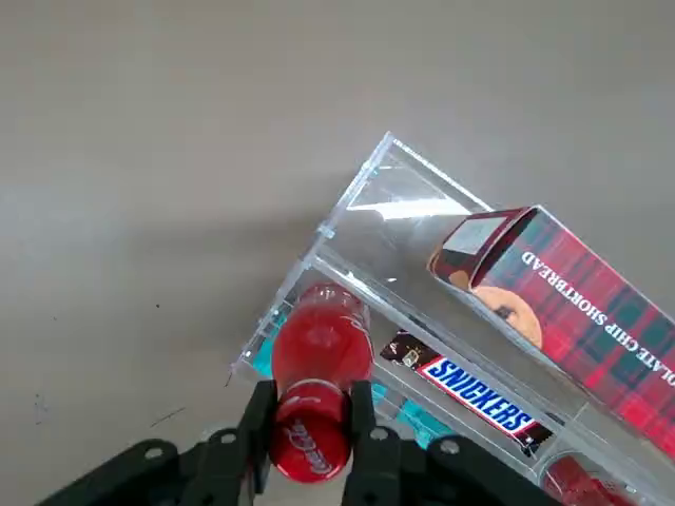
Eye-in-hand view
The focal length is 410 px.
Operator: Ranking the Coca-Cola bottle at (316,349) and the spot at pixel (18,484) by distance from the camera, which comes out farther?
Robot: The spot at pixel (18,484).
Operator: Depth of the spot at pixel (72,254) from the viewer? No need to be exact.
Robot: 389 mm.
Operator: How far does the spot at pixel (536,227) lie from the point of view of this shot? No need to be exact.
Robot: 149 mm.
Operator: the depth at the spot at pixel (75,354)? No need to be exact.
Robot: 399 mm.
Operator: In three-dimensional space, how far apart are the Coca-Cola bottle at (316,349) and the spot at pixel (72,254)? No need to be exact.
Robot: 329 mm.
